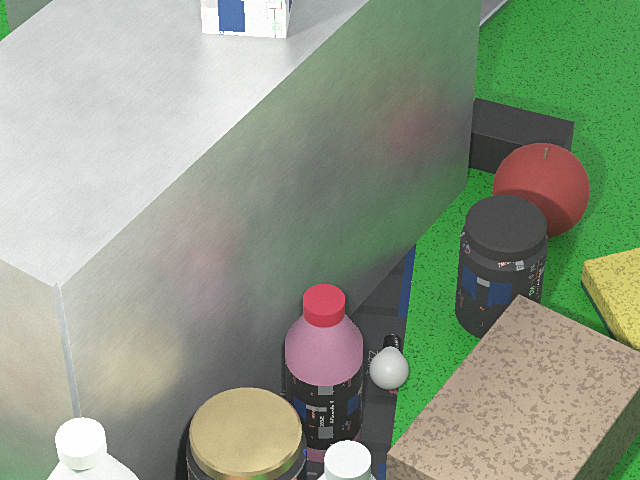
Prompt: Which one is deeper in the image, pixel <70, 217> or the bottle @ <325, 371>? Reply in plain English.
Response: Of the bottle @ <325, 371> and pixel <70, 217>, the more distant from the viewpoint is the bottle @ <325, 371>.

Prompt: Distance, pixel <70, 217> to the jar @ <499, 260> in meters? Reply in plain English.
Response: Pixel <70, 217> and the jar @ <499, 260> sit about 0.4 m from each other.

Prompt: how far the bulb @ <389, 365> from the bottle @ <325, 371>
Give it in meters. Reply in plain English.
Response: The distance separating the bulb @ <389, 365> and the bottle @ <325, 371> is roughly 0.1 m.

